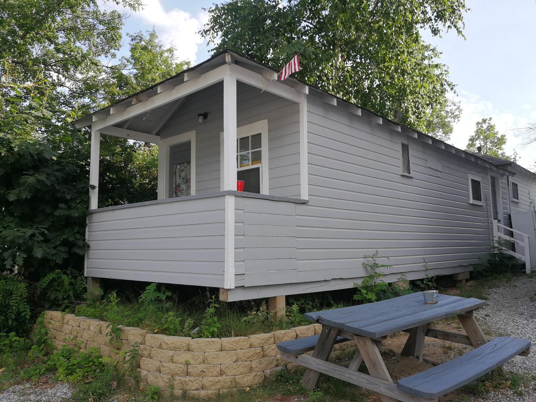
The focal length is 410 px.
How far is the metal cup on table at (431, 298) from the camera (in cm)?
454.7
